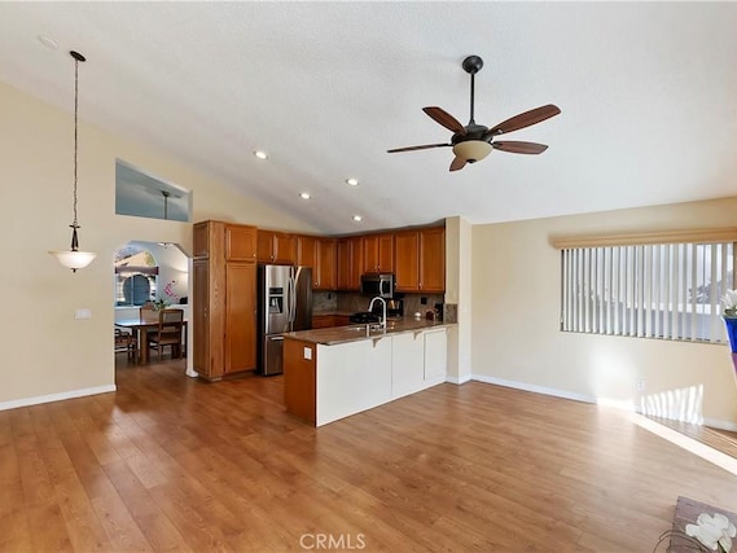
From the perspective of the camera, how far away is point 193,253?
224 inches

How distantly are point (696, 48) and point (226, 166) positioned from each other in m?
5.02

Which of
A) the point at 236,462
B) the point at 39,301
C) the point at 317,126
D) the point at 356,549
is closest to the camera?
the point at 356,549

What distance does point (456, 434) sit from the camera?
3.56m

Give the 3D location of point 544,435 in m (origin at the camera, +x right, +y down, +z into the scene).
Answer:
(1.72, 1.56, 3.52)

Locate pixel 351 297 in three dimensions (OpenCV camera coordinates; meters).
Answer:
(-0.35, 0.42, 7.42)

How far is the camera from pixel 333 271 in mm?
7181

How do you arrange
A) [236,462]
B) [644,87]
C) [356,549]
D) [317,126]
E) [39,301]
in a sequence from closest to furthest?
[356,549]
[644,87]
[236,462]
[317,126]
[39,301]

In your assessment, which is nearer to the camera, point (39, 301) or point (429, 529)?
point (429, 529)

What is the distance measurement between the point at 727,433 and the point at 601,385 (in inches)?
44.0

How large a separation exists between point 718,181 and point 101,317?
7.21 meters

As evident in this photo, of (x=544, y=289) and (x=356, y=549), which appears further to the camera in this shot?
(x=544, y=289)

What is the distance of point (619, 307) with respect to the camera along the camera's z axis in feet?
14.2

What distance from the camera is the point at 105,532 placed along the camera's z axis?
84.7 inches

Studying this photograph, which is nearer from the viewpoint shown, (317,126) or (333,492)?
(333,492)

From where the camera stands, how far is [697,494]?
256 cm

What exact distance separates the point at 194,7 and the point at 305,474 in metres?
3.52

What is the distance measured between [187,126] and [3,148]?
83.0 inches

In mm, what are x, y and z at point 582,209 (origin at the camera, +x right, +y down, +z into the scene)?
(2621, -827, 4422)

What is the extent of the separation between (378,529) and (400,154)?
3.35m

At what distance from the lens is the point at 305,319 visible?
6.12 m

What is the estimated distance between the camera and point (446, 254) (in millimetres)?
5455

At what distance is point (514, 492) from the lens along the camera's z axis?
8.47 ft
